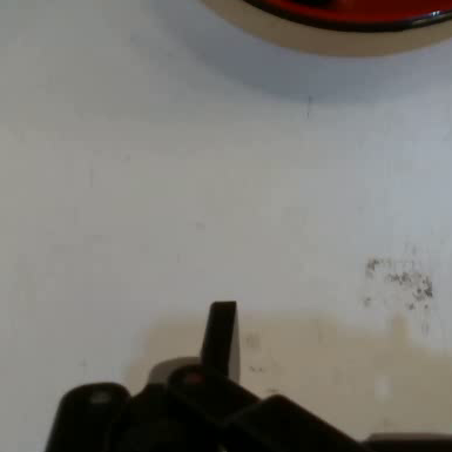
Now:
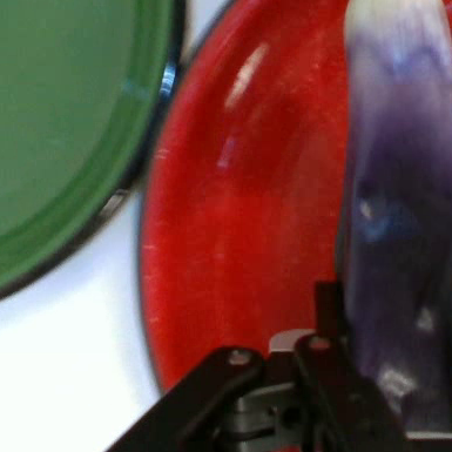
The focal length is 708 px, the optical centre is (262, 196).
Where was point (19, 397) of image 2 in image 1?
[63, 5]
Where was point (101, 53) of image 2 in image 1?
out of view
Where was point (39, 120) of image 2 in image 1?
out of view
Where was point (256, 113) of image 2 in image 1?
out of view
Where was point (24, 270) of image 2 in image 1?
out of view
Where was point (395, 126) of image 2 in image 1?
out of view
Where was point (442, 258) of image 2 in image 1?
out of view
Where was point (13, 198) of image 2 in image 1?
out of view
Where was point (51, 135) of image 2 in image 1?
out of view
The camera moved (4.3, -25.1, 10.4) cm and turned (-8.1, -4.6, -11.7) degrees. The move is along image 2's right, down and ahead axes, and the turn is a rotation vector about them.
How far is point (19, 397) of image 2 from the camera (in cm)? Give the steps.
Same point in image 1: (63, 5)
Lens distortion: small
With the camera's turn undone = (63, 5) rotated by (8.1, 4.6, 11.7) degrees = (168, -135)
Parallax in y = -135 - 397 = -532 px
Pixels from centre = -135 - 196 = -331 px
Depth = (focal length · move down - pixels from centre · move ahead) / parallax = (708 · (-25.1) - (-331) · 10.4) / (-532) = (-17770.8 - (-3442.4)) / (-532) = -14328.4 / (-532) = 26.9 cm
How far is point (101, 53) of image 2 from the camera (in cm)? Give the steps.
Same point in image 1: out of view, so can't triangulate
Depth by eye ≈ 25.7 cm
